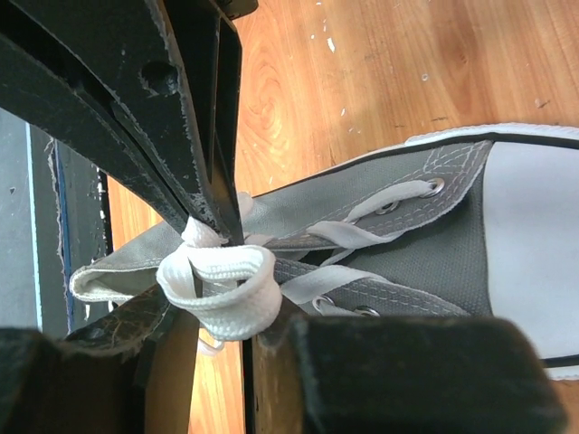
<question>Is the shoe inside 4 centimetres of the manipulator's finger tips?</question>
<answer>no</answer>
